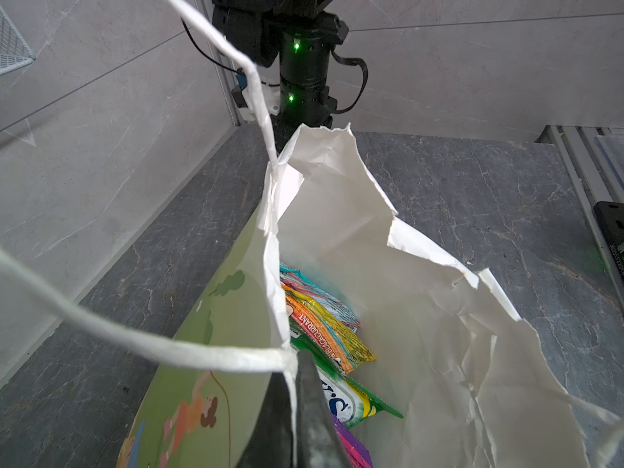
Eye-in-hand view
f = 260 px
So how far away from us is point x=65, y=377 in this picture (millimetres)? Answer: 332 millimetres
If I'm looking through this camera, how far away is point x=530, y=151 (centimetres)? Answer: 51.6 centimetres
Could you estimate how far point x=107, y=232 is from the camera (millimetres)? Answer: 457 millimetres
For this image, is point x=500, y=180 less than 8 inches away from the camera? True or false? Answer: False
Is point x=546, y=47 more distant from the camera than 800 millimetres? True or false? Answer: False
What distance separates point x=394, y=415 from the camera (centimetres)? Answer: 24.5 centimetres
